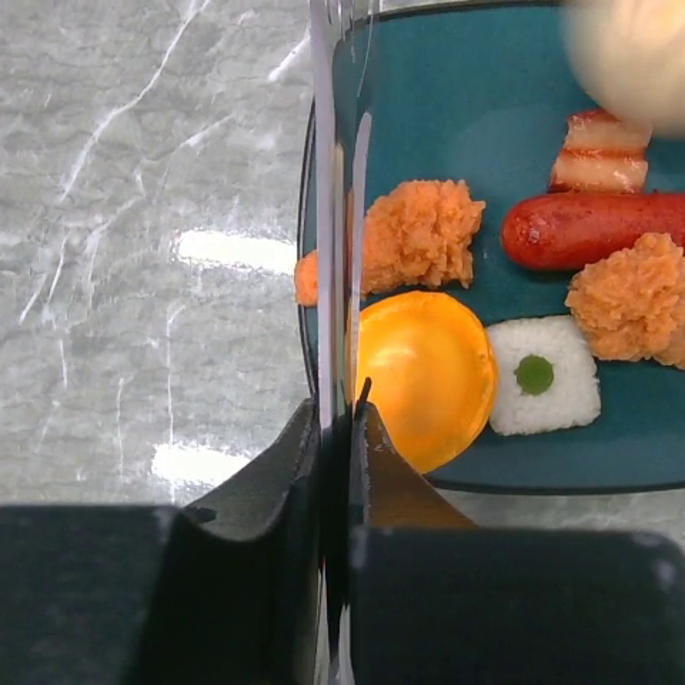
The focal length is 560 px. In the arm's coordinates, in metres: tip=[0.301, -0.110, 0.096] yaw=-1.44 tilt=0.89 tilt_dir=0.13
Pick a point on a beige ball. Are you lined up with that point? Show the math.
Beige ball: at (680, 67)
Where the gripper would land if lowered straight down: (355, 390)
Gap right in the image ≈ 0.097 m
Gap up in the image ≈ 0.100 m
Image right, in the arm's axes = (cos(yaw), sin(yaw)) = (cos(-1.44), sin(-1.44)) = (0.130, -0.991)
Image up, in the arm's axes = (-sin(yaw), cos(yaw)) = (0.991, 0.130)
Move = gap right × image right + gap up × image up = 0.097 × (0.130, -0.991) + 0.100 × (0.991, 0.130) = (0.112, -0.083) m
New position = tip + move = (0.301, -0.110) + (0.112, -0.083) = (0.413, -0.193) m
Distance to move = √(0.112² + (-0.083)²) = 0.139 m
Lined up (within 0.02 m)? 0.139 ≥ 0.02, so no
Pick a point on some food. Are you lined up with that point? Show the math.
Food: at (635, 306)
Where the gripper would land if lowered straight down: (355, 390)
Gap right in the image ≈ 0.091 m
Gap up in the image ≈ 0.031 m
Image right, in the arm's axes = (cos(yaw), sin(yaw)) = (cos(-1.44), sin(-1.44)) = (0.130, -0.991)
Image up, in the arm's axes = (-sin(yaw), cos(yaw)) = (0.991, 0.130)
Move = gap right × image right + gap up × image up = 0.091 × (0.130, -0.991) + 0.031 × (0.991, 0.130) = (0.043, -0.086) m
New position = tip + move = (0.301, -0.110) + (0.043, -0.086) = (0.344, -0.196) m
Distance to move = √(0.043² + (-0.086)²) = 0.096 m
Lined up (within 0.02 m)? 0.096 ≥ 0.02, so no
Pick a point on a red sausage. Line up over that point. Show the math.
Red sausage: at (565, 231)
Where the gripper would land if lowered straight down: (355, 390)
Gap right in the image ≈ 0.072 m
Gap up in the image ≈ 0.057 m
Image right, in the arm's axes = (cos(yaw), sin(yaw)) = (cos(-1.44), sin(-1.44)) = (0.130, -0.991)
Image up, in the arm's axes = (-sin(yaw), cos(yaw)) = (0.991, 0.130)
Move = gap right × image right + gap up × image up = 0.072 × (0.130, -0.991) + 0.057 × (0.991, 0.130) = (0.066, -0.064) m
New position = tip + move = (0.301, -0.110) + (0.066, -0.064) = (0.367, -0.174) m
Distance to move = √(0.066² + (-0.064)²) = 0.092 m
Already lined up (within 0.02 m)? 0.092 ≥ 0.02, so no
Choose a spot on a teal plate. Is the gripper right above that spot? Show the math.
Teal plate: at (477, 86)
Where the gripper would land if lowered straight down: (355, 390)
Gap right in the image ≈ 0.047 m
Gap up in the image ≈ 0.118 m
Image right, in the arm's axes = (cos(yaw), sin(yaw)) = (cos(-1.44), sin(-1.44)) = (0.130, -0.991)
Image up, in the arm's axes = (-sin(yaw), cos(yaw)) = (0.991, 0.130)
Move = gap right × image right + gap up × image up = 0.047 × (0.130, -0.991) + 0.118 × (0.991, 0.130) = (0.123, -0.031) m
New position = tip + move = (0.301, -0.110) + (0.123, -0.031) = (0.424, -0.141) m
Distance to move = √(0.123² + (-0.031)²) = 0.127 m
Lined up (within 0.02 m)? 0.127 ≥ 0.02, so no
